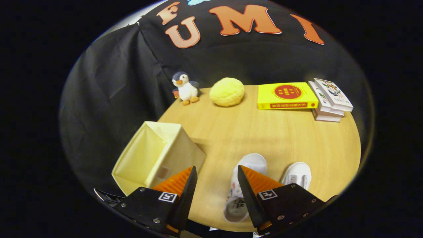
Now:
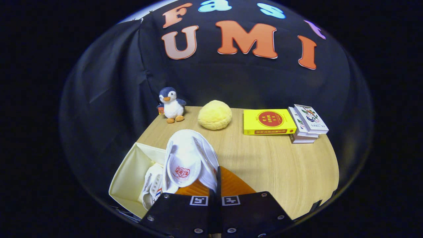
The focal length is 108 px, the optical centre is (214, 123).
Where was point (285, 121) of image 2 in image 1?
[304, 94]
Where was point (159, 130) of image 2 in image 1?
[175, 112]
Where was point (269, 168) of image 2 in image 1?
[286, 147]
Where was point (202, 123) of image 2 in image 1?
[214, 100]
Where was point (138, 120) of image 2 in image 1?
[158, 107]
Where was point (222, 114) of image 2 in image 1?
[233, 88]
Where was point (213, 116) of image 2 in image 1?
[223, 91]
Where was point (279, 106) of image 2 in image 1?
[298, 82]
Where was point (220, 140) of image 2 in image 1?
[232, 117]
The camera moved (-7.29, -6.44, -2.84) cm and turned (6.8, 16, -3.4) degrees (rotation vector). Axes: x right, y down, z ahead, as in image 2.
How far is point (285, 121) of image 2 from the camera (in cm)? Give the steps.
Same point in image 1: (304, 94)
Lens distortion: too large to triangulate
Depth by eye ~ 45.3 cm
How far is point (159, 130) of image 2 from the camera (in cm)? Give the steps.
Same point in image 1: (175, 112)
Lens distortion: too large to triangulate
Depth by eye ~ 53.8 cm
